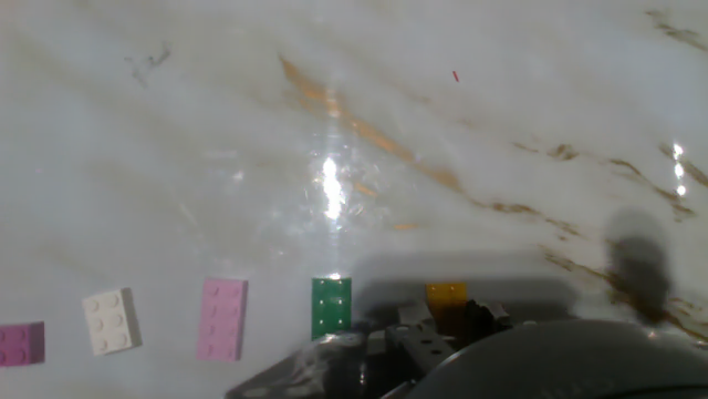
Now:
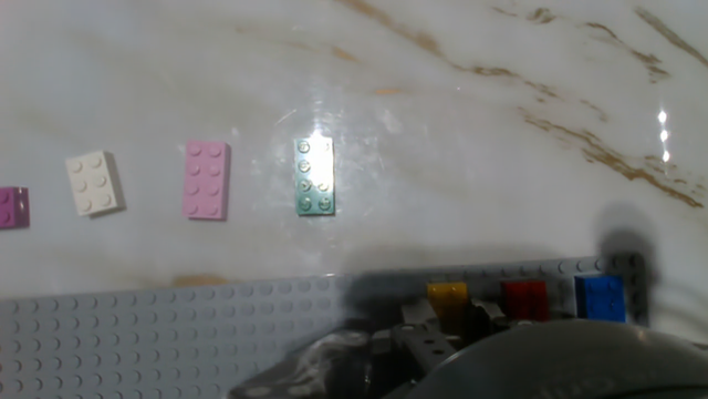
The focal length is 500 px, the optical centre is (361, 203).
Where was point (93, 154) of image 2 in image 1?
[110, 293]
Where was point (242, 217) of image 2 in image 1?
[257, 355]
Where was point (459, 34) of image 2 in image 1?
[479, 170]
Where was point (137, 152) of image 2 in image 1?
[154, 286]
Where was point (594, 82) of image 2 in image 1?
[617, 220]
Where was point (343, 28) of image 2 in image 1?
[362, 163]
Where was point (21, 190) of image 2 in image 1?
[37, 325]
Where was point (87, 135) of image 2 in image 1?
[105, 269]
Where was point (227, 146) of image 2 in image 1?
[244, 285]
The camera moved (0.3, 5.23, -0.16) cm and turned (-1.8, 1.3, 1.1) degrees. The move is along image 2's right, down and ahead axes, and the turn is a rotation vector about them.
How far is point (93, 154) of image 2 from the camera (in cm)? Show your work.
Match in image 1: (110, 293)
Lens distortion: small
With the camera's turn undone = (110, 293) rotated by (1.8, -1.3, -1.1) degrees = (99, 283)
Parallax in y = 283 - 154 = 129 px
Pixels from centre = 283 - 203 = 80 px
Depth = (focal length · move down - pixels from centre · move ahead) / parallax = (500 · 5.23 - 80 · (-0.16)) / 129 = (2615 - (-12.8)) / 129 = 2627.8 / 129 = 20.4 cm
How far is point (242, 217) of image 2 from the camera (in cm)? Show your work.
Match in image 1: (257, 355)
Lens distortion: small
With the camera's turn undone = (257, 355) rotated by (1.8, -1.3, -1.1) degrees = (249, 341)
Parallax in y = 341 - 217 = 124 px
Pixels from centre = 341 - 203 = 138 px
Depth = (focal length · move down - pixels from centre · move ahead) / parallax = (500 · 5.23 - 138 · (-0.16)) / 124 = (2615 - (-22.08)) / 124 = 2637.08 / 124 = 21.3 cm
